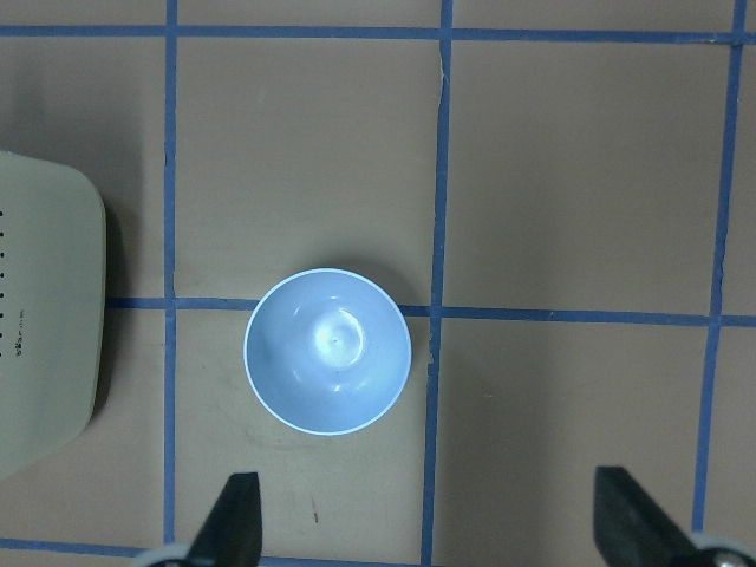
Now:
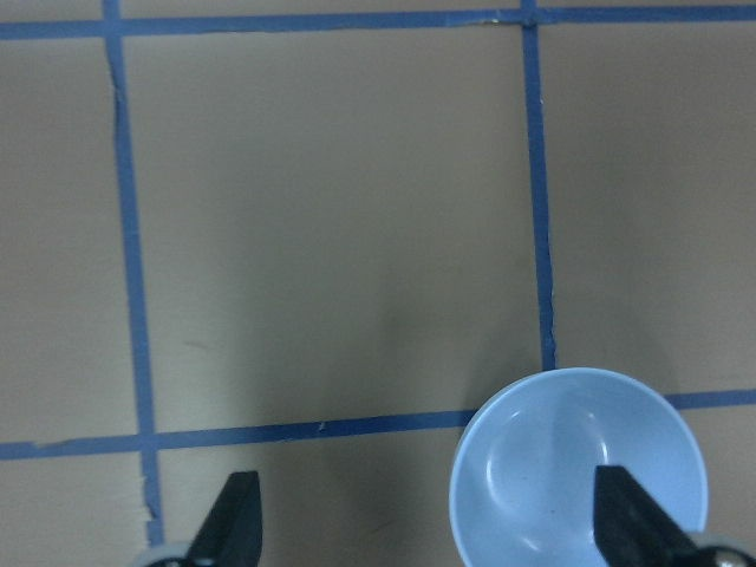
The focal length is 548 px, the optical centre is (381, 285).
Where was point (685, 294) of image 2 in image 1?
out of view
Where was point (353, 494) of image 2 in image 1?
[567, 362]
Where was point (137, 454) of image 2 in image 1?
[428, 319]
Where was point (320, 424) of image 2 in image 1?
[551, 312]
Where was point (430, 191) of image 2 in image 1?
[648, 161]
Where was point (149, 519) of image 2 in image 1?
[431, 362]
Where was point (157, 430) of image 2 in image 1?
[443, 304]
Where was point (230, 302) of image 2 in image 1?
[501, 225]
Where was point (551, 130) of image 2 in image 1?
[742, 124]
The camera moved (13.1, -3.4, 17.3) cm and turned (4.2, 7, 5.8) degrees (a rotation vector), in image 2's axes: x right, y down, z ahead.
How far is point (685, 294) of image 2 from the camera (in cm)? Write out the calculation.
Match in image 1: out of view, so can't triangulate
Depth by eye: about 34.1 cm
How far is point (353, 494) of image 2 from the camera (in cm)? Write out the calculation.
Match in image 1: (567, 362)
Lens distortion: small
Corrected for the turn = (567, 362) rotated by (-4.2, -7, -5.8) degrees = (505, 385)
Disparity in x = 505 - 353 = 152 px
Pixels from centre = 505 - 381 = 124 px
Depth = (focal length * move right - pixels from centre * move ahead) / disparity = (548 * 13.1 - 124 * 17.3) / 152 = (7178.8 - 2145.2) / 152 = 5033.6 / 152 = 33.1 cm
